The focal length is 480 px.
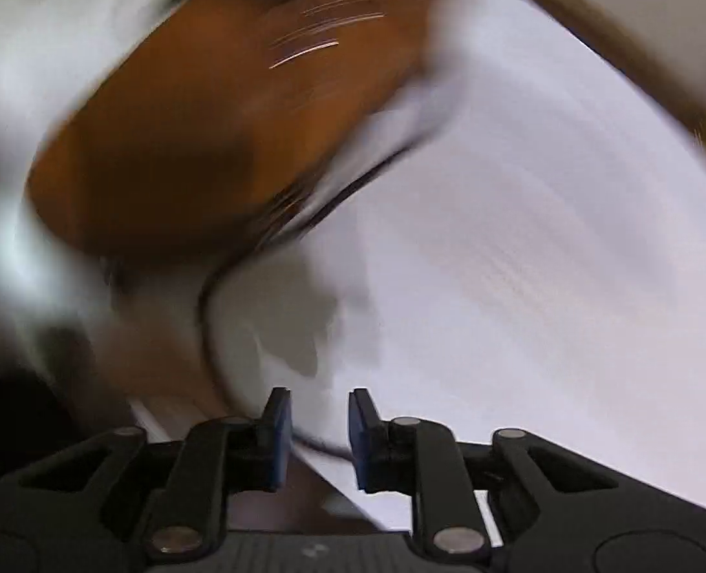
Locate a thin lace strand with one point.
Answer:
(205, 319)

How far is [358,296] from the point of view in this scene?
209 millimetres

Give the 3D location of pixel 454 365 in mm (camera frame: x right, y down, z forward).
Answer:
(45, 35, 208)

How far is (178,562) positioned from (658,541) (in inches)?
2.45

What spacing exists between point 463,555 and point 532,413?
0.172m

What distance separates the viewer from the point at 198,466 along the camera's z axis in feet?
0.236

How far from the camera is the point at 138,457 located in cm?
7.3

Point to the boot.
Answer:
(199, 128)

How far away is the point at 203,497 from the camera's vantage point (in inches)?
2.46

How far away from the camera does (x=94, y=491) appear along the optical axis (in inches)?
2.33

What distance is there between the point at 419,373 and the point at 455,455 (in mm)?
124

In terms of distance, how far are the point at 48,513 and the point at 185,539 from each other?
20mm

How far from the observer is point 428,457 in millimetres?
80

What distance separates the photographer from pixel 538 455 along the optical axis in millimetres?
79

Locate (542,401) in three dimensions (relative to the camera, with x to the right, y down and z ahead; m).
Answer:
(0.090, 0.054, 0.210)

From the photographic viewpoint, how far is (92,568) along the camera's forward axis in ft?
0.142
